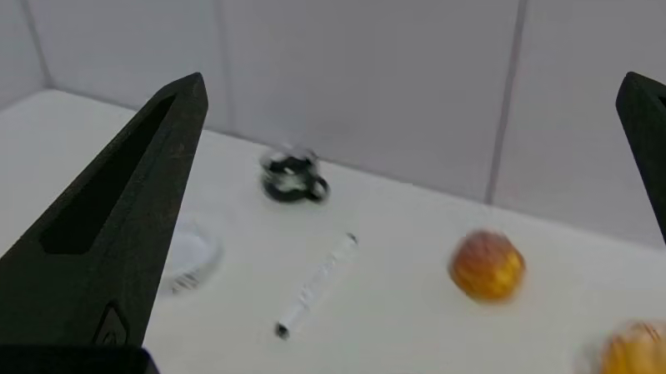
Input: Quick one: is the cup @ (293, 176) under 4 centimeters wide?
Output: no
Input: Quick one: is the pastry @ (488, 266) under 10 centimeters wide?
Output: yes
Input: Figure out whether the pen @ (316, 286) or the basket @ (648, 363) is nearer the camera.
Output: the basket
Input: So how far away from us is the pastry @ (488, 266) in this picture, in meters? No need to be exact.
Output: 0.57 meters
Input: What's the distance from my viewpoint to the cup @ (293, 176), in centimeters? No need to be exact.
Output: 69 centimeters
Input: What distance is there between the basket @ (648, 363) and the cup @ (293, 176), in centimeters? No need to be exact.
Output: 43 centimeters
